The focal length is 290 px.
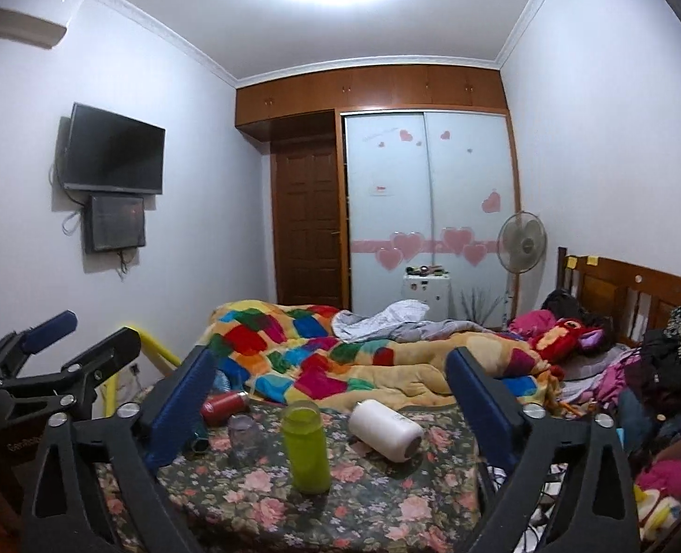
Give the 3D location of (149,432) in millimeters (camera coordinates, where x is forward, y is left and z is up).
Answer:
(69, 62, -51)

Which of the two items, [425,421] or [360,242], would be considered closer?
[425,421]

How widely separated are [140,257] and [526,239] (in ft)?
8.007

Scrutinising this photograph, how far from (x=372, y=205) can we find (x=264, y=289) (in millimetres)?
1566

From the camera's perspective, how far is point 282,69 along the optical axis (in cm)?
215.8

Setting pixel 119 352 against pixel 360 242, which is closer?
pixel 119 352

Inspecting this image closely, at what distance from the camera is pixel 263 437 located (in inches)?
20.71

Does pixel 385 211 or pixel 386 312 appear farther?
pixel 385 211

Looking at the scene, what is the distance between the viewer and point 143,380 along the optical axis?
4.490 feet

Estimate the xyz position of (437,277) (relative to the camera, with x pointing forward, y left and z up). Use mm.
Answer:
(1993, -693, -10)

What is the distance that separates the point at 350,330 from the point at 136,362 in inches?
49.75

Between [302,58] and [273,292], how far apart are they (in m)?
2.493

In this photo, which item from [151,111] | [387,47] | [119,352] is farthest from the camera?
[387,47]

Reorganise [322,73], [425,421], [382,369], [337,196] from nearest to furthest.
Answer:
[425,421] < [382,369] < [322,73] < [337,196]

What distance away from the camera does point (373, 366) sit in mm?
959

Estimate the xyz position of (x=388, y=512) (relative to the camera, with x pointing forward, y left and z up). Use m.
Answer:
(0.336, -0.081, -0.370)

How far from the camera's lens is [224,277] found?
93.05 inches

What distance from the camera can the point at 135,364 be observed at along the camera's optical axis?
1.322 metres

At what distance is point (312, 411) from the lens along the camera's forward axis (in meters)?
0.377

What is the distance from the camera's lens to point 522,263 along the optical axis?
5.506 feet

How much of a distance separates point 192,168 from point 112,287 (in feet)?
3.584

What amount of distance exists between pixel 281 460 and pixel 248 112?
2792mm

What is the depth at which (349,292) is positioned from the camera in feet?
8.141
